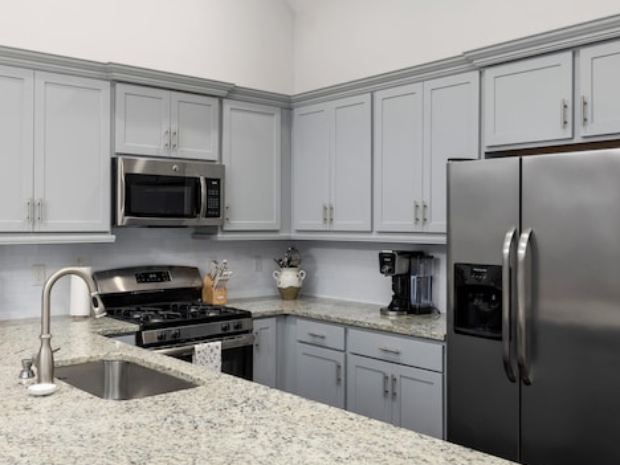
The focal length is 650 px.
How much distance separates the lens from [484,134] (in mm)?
3393

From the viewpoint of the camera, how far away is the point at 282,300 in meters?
4.50

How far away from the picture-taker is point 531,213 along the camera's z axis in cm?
267

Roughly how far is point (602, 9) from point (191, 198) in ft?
7.89

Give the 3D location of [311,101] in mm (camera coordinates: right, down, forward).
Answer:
(11, -876, 4337)

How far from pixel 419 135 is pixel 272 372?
1.66 meters

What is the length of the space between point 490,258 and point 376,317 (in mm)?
1077

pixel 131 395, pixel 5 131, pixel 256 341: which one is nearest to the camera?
pixel 131 395

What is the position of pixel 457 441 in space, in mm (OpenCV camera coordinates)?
(649, 924, 2923)

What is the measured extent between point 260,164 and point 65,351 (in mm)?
2031

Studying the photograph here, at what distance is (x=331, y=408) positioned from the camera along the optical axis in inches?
73.2

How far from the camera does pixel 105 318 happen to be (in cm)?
354

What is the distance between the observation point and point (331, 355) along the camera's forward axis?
3768mm

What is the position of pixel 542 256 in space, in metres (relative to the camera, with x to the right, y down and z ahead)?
(0.92, 0.09, 2.63)

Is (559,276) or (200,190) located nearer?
(559,276)

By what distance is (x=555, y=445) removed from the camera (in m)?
2.60

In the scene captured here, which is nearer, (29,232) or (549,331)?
(549,331)

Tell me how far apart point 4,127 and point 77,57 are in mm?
733

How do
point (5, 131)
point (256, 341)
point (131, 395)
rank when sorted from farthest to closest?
point (256, 341) > point (5, 131) > point (131, 395)

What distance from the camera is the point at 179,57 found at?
4240 millimetres

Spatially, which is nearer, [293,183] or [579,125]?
[579,125]

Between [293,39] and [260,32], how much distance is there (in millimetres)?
321

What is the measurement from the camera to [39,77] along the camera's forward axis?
328 cm
